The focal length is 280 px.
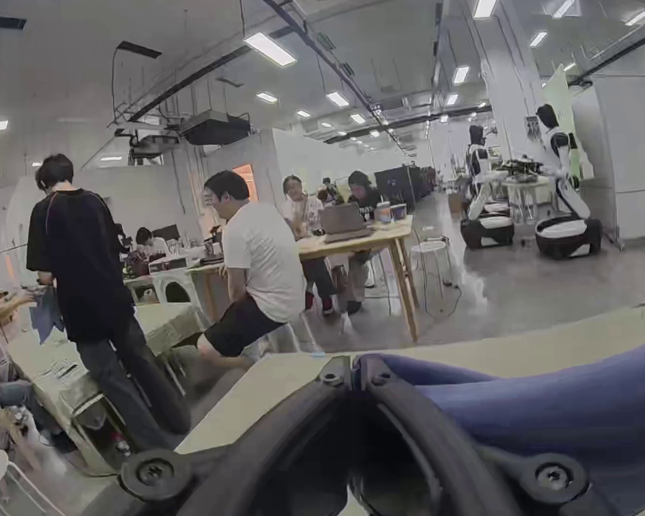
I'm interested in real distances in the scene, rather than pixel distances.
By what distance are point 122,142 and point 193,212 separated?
2708 mm

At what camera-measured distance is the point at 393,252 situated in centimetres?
167.8

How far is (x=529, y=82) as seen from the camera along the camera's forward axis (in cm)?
371.2

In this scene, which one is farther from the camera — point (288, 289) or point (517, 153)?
point (517, 153)

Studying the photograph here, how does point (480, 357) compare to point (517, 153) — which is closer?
point (480, 357)

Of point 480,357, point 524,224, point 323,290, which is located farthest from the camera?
point 524,224

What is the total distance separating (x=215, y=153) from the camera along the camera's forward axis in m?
7.318

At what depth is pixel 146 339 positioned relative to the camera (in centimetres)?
138.6

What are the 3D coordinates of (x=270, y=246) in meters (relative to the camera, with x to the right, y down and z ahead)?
(-0.268, -0.055, 1.428)

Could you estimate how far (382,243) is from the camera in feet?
5.300

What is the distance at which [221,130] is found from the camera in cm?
610.2

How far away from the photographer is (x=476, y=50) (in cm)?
439.3

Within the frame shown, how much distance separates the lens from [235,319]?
1.388m

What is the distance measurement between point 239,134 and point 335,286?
225.36 inches

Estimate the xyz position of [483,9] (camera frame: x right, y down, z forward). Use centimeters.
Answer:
(223.3, -358.8, 251.0)

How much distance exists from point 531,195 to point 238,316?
3540mm

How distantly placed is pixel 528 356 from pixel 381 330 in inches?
56.55

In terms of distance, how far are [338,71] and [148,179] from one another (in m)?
5.372

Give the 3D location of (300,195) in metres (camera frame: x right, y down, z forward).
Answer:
(-0.219, -0.612, 2.744)

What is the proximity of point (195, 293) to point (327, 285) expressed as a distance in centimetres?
118.8

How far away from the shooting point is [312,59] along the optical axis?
5789 millimetres

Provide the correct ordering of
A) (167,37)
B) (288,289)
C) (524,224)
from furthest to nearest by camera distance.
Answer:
(167,37) → (524,224) → (288,289)
